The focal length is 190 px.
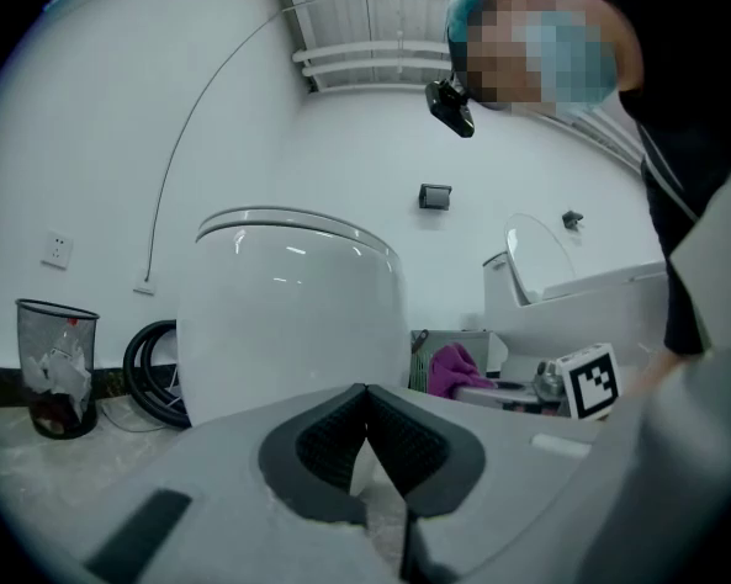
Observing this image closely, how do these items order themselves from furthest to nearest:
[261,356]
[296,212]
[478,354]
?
[478,354], [296,212], [261,356]

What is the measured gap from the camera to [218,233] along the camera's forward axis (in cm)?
15.3

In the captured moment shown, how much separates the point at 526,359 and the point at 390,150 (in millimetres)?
1385

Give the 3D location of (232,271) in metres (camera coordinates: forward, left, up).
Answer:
(0.143, 0.117, 0.018)

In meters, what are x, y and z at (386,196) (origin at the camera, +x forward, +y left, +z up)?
(1.039, -0.125, 0.569)

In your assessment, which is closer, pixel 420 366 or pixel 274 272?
pixel 274 272

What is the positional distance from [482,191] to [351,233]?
122.5 centimetres

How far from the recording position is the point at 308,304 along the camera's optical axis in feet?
0.504

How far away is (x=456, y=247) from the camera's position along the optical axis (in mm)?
945

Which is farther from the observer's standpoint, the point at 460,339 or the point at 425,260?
the point at 425,260

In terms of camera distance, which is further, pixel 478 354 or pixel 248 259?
pixel 478 354

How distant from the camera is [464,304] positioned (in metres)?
0.887

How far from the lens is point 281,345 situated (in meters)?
0.144

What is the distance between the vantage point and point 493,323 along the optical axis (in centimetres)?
62.1

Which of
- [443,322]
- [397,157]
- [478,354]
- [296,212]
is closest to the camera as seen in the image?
[296,212]

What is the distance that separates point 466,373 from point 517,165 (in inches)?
63.23

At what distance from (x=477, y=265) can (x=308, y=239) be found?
1.001 meters

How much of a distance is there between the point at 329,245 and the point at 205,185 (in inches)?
38.44

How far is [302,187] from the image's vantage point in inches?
44.28

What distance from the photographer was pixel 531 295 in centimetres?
50.1

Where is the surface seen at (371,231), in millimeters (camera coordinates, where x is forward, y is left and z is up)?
(1015, -34, 342)

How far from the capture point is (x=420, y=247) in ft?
3.174

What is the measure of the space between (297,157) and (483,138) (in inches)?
55.88
